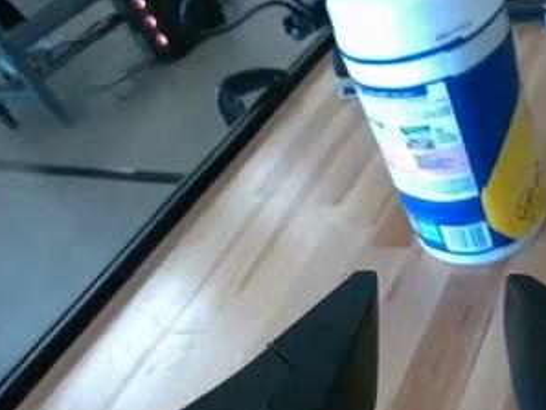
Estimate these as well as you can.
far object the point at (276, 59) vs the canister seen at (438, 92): The point at (276, 59).
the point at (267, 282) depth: 55 cm.
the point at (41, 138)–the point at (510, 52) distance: 404 cm.
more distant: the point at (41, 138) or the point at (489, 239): The point at (41, 138).
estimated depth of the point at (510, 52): 36 cm.
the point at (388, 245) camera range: 51 cm.
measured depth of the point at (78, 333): 60 cm.
